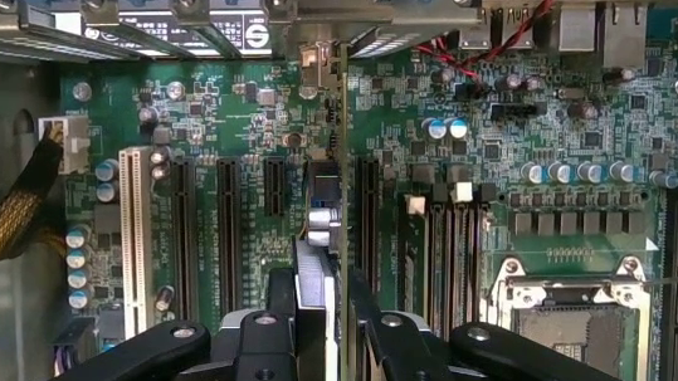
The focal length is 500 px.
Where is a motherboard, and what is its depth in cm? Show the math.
Pixel: (508, 189)
Edge pixels: (70, 229), (665, 210)
Size in pixels = sqrt((665 - 70)^2 + (229 - 210)^2) = 595 px
Actual size: about 27.2 cm
Distance = focal length * actual size / size in pixels = 500 * 27.2 / 595 = 22.9 cm
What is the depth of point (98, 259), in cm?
22.3
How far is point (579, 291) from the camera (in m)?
0.225
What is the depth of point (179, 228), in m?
0.220
